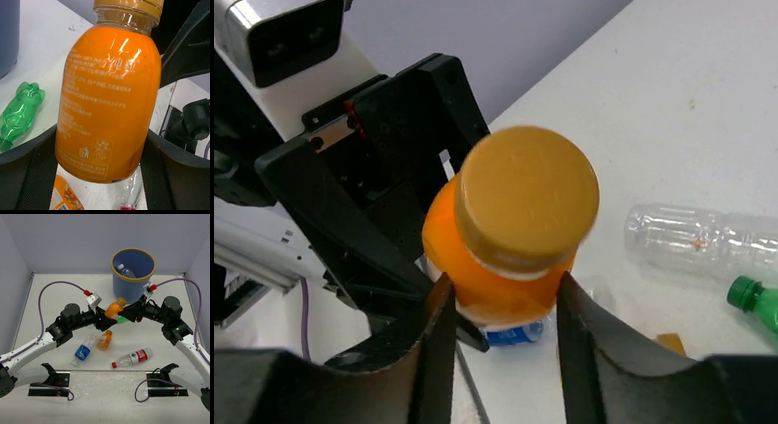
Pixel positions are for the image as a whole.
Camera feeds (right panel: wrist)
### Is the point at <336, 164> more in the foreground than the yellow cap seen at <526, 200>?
No.

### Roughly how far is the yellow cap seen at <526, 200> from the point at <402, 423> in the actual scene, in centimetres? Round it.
approx 7 cm

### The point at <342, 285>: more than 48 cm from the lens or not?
No.

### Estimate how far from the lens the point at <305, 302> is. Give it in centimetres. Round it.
Maybe 77 cm.

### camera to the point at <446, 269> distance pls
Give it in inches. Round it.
Close to 6 in.

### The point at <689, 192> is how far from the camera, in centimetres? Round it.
About 48 cm from the camera.

